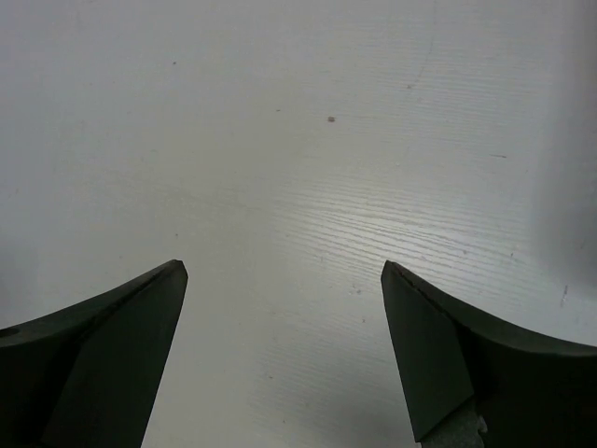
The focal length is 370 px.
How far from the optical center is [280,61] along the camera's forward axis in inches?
14.48

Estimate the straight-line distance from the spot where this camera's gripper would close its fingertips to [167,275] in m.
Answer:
0.045

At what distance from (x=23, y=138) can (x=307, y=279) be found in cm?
43.6

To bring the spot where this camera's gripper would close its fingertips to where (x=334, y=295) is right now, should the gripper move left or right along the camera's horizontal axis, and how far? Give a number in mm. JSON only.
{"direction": "right", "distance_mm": 36}

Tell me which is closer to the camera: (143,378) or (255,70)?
(143,378)

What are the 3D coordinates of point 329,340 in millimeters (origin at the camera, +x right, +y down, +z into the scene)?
(25, 89, 296)

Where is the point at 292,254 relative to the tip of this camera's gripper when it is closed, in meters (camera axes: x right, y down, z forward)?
(0.001, 0.005, 0.172)

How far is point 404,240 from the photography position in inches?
11.52

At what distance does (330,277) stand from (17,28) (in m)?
0.596

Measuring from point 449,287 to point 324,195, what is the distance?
12.6cm

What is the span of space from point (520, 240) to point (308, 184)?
17.4 centimetres

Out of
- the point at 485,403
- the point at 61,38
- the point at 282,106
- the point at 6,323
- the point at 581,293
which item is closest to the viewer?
the point at 485,403

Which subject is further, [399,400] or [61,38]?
[61,38]

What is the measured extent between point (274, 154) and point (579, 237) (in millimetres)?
251

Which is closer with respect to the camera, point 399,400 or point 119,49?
point 399,400

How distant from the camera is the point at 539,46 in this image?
289mm

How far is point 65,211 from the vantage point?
16.65 inches

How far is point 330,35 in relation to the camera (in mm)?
355

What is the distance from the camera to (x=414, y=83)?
0.317 meters

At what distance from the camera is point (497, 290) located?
0.264 m

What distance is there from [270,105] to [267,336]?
220 mm

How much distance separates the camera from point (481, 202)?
279mm

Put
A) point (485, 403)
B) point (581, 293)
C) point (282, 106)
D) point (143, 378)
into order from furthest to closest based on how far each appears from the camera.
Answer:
point (282, 106), point (581, 293), point (143, 378), point (485, 403)

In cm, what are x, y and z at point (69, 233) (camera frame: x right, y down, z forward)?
(-26.2, 0.5, 41.3)

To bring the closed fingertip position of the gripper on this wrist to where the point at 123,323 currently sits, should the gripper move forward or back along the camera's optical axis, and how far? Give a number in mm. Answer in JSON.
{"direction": "back", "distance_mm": 52}

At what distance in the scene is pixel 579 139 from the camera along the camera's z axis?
266 millimetres

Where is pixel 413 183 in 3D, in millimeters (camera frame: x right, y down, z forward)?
(94, -38, 299)
